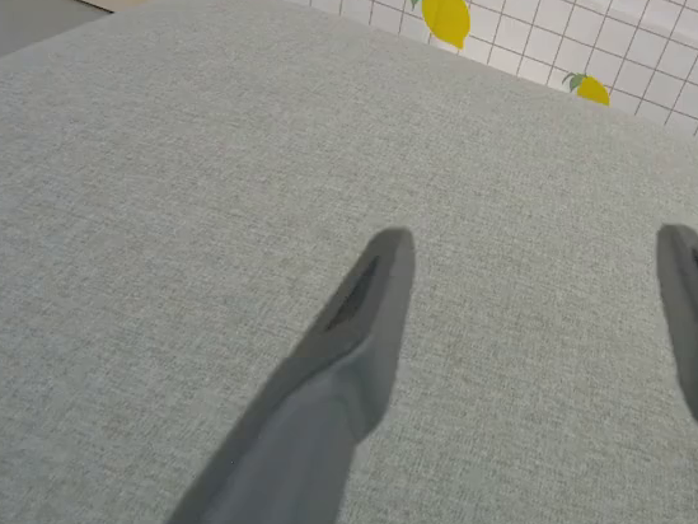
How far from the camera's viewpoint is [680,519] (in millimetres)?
185

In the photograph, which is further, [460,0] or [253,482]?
[460,0]

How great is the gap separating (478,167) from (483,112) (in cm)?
6.8

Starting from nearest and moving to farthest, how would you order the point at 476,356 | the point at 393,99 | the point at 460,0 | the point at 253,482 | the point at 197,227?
the point at 253,482, the point at 476,356, the point at 197,227, the point at 393,99, the point at 460,0

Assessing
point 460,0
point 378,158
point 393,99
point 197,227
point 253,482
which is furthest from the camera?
point 460,0

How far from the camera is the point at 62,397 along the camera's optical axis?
0.21 m

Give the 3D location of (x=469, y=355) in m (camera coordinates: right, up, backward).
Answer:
(0.043, -0.034, -0.225)

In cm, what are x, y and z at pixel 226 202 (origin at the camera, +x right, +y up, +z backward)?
(-4.9, 2.6, -27.7)

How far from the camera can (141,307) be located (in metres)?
0.23

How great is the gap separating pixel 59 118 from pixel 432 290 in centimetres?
19.4

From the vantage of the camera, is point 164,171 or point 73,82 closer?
point 164,171

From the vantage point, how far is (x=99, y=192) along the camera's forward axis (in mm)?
277

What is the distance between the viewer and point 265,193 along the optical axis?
0.923 feet

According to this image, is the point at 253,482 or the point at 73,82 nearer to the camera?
the point at 253,482

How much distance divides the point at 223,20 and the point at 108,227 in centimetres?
21.6

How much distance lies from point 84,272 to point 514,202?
17.8cm

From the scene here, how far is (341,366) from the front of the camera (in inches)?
3.22

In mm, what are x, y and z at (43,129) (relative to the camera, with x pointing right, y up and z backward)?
(-133, 61, -309)

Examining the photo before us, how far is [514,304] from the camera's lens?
9.54 inches

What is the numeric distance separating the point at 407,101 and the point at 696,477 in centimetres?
24.8

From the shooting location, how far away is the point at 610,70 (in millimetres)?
845

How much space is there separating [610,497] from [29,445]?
170 millimetres

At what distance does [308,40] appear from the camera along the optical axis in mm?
413
